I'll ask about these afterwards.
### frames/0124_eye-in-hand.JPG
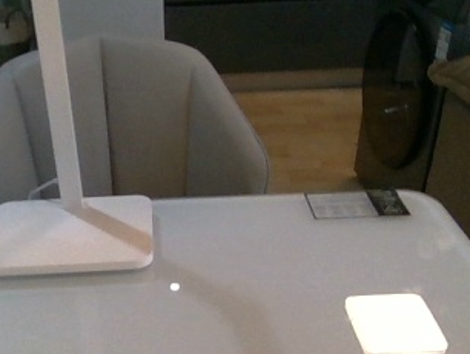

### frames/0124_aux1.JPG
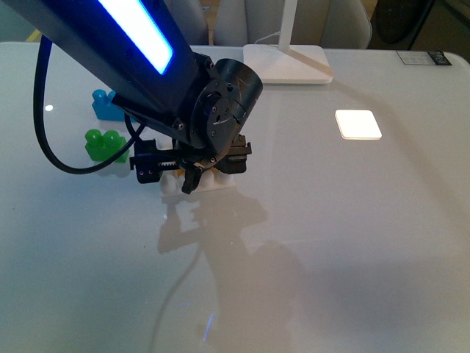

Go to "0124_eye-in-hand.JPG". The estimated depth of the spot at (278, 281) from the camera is 73.5 centimeters.
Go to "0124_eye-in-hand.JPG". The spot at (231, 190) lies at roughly 103.0 centimeters from the camera.
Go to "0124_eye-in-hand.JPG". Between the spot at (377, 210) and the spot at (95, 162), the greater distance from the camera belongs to the spot at (95, 162).
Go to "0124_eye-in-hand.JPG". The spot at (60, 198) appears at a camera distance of 86.0 centimeters.
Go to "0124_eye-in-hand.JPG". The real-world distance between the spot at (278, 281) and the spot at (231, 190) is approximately 31.7 centimeters.
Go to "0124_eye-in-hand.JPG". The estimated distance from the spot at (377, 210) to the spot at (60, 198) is 45.3 centimeters.
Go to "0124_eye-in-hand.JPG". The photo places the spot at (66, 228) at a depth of 78.5 centimeters.
